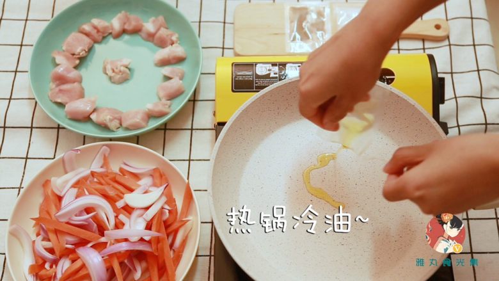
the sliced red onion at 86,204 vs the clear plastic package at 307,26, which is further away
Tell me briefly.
The clear plastic package.
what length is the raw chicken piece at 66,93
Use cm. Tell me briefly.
Estimated 5.2 centimetres.
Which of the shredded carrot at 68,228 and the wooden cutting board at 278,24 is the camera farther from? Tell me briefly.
Probably the wooden cutting board.
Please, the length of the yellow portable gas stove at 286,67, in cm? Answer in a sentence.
It's 30.0 centimetres long.
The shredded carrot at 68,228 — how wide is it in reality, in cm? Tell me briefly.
About 1.0 centimetres across.
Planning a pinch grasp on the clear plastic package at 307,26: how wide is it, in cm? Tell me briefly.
Around 7.4 centimetres, I'd say.
